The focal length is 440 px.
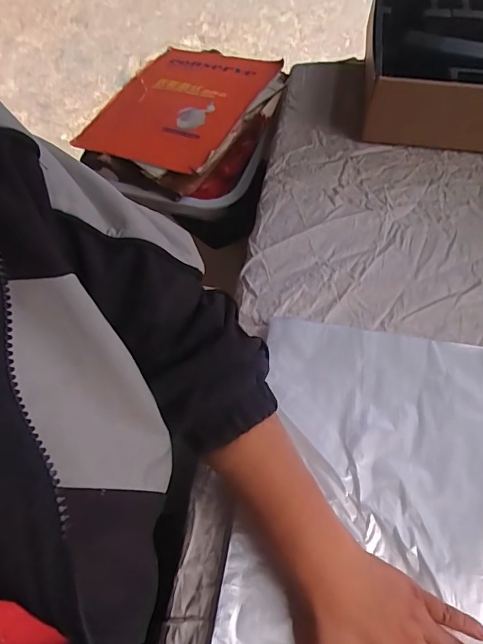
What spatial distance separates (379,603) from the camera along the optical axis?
0.307 metres

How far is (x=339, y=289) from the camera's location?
1.594 ft

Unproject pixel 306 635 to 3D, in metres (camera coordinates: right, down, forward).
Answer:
(0.046, 0.223, 0.314)

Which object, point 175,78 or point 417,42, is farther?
point 175,78

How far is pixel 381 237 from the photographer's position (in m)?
0.526

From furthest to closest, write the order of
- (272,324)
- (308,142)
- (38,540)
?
(308,142) > (272,324) > (38,540)

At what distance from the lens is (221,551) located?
0.362 metres

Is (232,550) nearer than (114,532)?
No

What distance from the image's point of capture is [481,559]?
34.7 cm

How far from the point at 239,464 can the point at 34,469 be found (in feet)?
0.562

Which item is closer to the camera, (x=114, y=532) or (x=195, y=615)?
(x=114, y=532)

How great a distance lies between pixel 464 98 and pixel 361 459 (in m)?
0.462

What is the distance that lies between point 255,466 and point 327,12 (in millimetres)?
2220

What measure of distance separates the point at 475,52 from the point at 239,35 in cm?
154.2

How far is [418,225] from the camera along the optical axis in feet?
1.765

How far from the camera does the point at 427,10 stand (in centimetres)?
67.6

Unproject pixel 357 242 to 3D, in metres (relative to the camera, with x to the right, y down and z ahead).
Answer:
(0.137, -0.095, 0.524)

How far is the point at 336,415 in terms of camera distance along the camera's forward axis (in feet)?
1.338

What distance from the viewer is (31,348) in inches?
8.29

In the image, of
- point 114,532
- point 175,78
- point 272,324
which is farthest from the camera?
point 175,78

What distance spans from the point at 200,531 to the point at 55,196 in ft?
0.954

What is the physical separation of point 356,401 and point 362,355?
4.9cm

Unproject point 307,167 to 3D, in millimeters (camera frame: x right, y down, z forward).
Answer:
(90, -210, 600)
